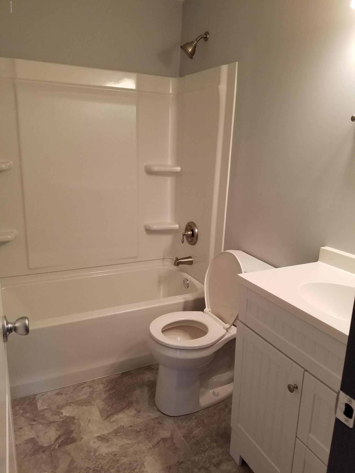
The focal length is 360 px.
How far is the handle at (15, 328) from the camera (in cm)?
86.2
